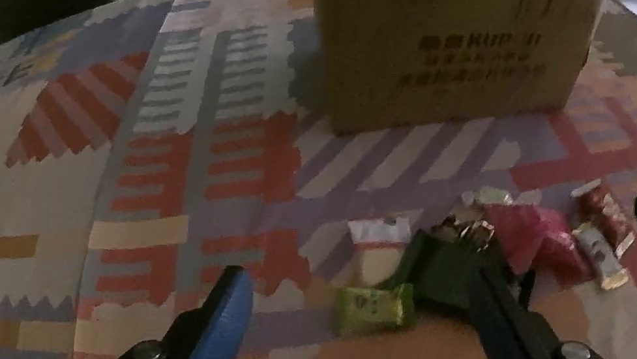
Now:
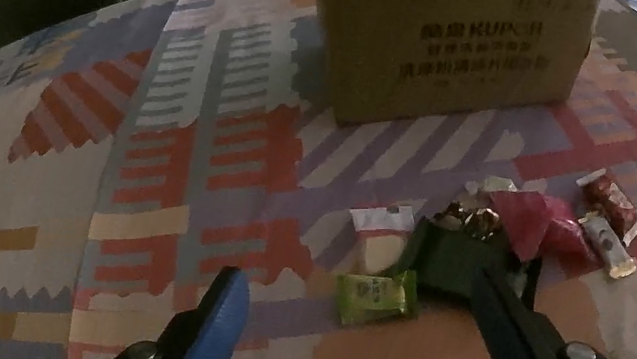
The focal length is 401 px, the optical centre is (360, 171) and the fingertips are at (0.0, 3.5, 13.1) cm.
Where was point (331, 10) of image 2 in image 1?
[330, 18]
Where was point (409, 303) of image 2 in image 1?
[406, 315]
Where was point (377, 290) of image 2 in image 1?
[375, 302]
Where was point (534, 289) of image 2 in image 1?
[529, 298]
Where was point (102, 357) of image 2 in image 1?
out of view
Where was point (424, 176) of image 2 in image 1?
[421, 186]
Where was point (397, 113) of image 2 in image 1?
[395, 120]
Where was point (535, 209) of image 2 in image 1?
[530, 222]
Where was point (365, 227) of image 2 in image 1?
[362, 239]
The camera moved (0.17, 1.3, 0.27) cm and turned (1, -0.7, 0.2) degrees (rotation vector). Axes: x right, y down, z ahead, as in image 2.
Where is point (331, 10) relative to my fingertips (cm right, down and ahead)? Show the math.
In image 1: (330, 18)
Lens distortion: too large to triangulate
Depth by eye ~ 25.6 cm
Right of the camera ~ -2.0 cm
Down from the camera ~ -10.9 cm
From the fingertips = (right, down, depth) - fingertips = (-2.0, -10.9, 25.6) - (0.0, 3.5, 13.1) = (-2.0, -14.4, 12.5) cm
Is that point where the fingertips would close? no
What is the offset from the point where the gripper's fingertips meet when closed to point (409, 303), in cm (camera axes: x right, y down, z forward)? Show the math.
In image 1: (406, 315)
Lens distortion: too large to triangulate
Depth by eye ~ 22.9 cm
Right of the camera ~ 2.9 cm
Down from the camera ~ 7.9 cm
From the fingertips = (right, down, depth) - fingertips = (2.9, 7.9, 22.9) - (0.0, 3.5, 13.1) = (2.9, 4.4, 9.8) cm
Is that point where the fingertips would close? no
